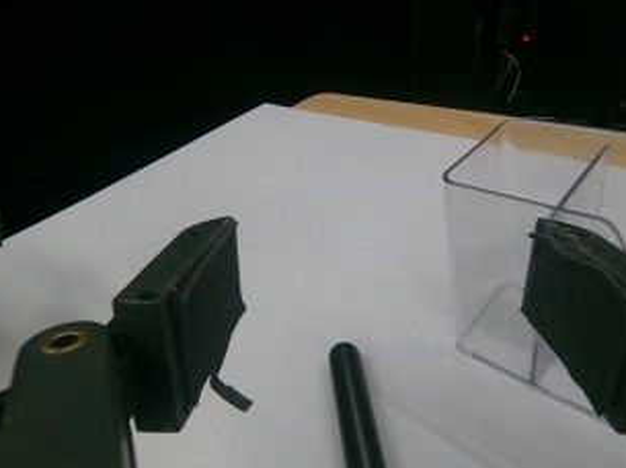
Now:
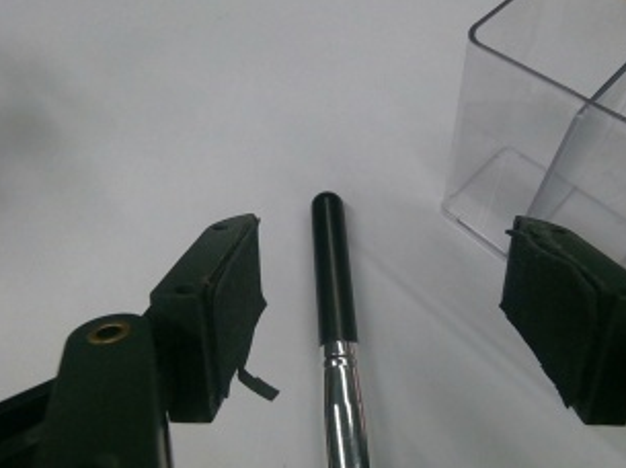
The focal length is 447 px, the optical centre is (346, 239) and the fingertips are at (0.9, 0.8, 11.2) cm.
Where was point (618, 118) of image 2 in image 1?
[584, 216]
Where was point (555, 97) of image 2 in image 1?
[527, 211]
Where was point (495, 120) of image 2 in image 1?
[488, 261]
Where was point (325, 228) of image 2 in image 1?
[343, 375]
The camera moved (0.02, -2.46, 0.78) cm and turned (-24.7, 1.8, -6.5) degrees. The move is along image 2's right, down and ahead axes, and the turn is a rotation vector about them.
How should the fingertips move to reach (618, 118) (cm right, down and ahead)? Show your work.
Match in image 1: (584, 216)
Lens distortion: small
Without the rotation = (584, 216) rotated by (24.7, -1.8, 6.5) degrees = (604, 39)
Parallax in y = 39 - 118 = -79 px
Pixels from centre = 39 - 239 = -200 px
Depth = (focal length * move down - pixels from centre * move ahead) / parallax = (447 * (-2.46) - (-200) * 0.78) / (-79) = (-1099.62 - (-156)) / (-79) = -943.62 / (-79) = 11.9 cm
Right of the camera = (x - centre x) * depth / focal length = (618 - 346) * 11.9 / 447 = 7.2 cm
Down from the camera = (y - centre y) * depth / focal length = (118 - 239) * 11.9 / 447 = -3.2 cm
From the fingertips = (right, down, depth) - fingertips = (7.2, -3.2, 11.9) - (0.9, 0.8, 11.2) = (6.3, -4.0, 0.7) cm
Between the fingers? no
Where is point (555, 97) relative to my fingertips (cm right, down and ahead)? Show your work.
Match in image 1: (527, 211)
Lens distortion: small
Without the rotation = (527, 211) rotated by (24.7, -1.8, 6.5) degrees = (545, 25)
Parallax in y = 25 - 97 = -72 px
Pixels from centre = 25 - 239 = -214 px
Depth = (focal length * move down - pixels from centre * move ahead) / parallax = (447 * (-2.46) - (-214) * 0.78) / (-72) = (-1099.62 - (-166.92)) / (-72) = -932.7 / (-72) = 13.0 cm
Right of the camera = (x - centre x) * depth / focal length = (555 - 346) * 13.0 / 447 = 6.1 cm
Down from the camera = (y - centre y) * depth / focal length = (97 - 239) * 13.0 / 447 = -4.1 cm
From the fingertips = (right, down, depth) - fingertips = (6.1, -4.1, 13.0) - (0.9, 0.8, 11.2) = (5.2, -4.9, 1.8) cm
Between the fingers? no
